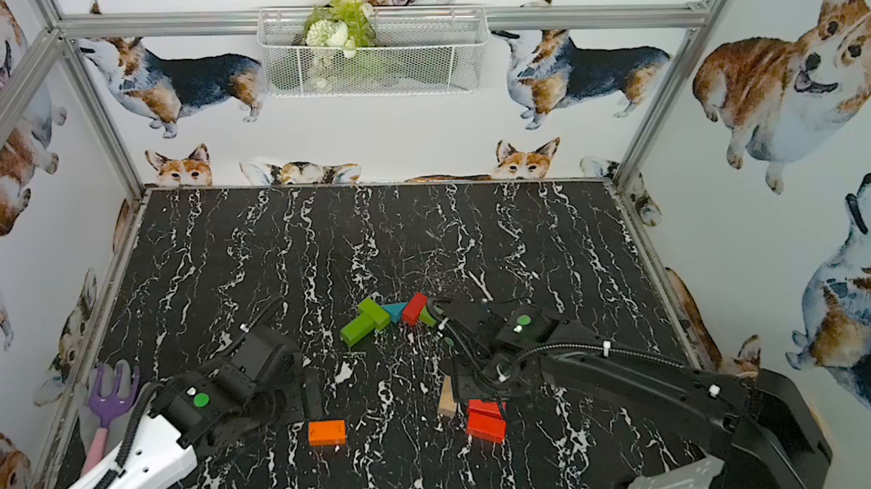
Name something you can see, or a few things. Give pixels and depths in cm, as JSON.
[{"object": "upper green block", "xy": [375, 313], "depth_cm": 99.0}, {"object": "orange block", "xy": [322, 433], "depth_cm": 85.1}, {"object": "teal triangle block", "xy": [394, 310], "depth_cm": 99.1}]
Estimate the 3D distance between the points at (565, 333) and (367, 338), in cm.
46.7
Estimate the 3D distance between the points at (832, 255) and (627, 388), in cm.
50.1
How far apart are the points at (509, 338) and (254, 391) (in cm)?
29.4
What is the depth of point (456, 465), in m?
0.834
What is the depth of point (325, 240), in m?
1.139
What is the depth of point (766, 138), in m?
0.858
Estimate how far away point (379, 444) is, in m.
0.856
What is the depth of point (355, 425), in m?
0.874
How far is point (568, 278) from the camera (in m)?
1.066
